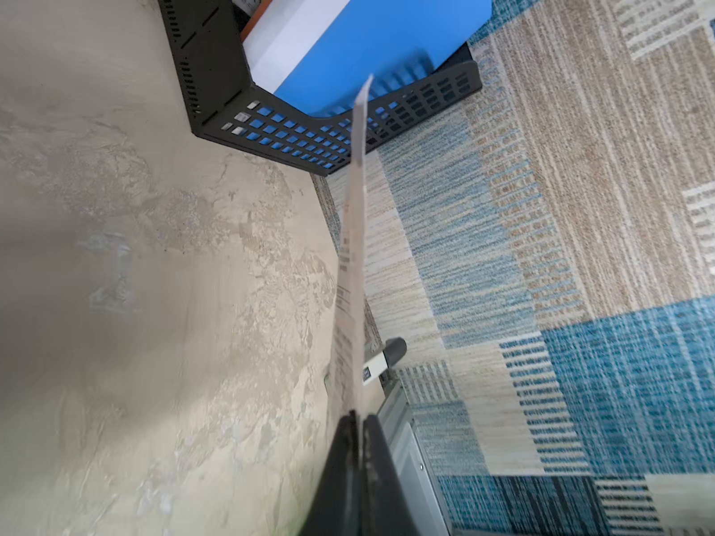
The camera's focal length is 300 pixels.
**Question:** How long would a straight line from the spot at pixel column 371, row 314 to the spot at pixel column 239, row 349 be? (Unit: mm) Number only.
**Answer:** 301

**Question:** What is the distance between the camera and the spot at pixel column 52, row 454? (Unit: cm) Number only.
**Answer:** 17

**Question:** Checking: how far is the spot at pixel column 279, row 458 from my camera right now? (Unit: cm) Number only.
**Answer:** 29

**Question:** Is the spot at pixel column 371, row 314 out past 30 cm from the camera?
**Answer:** yes

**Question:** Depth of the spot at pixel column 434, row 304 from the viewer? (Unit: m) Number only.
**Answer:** 0.50

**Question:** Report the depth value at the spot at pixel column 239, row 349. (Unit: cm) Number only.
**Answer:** 29

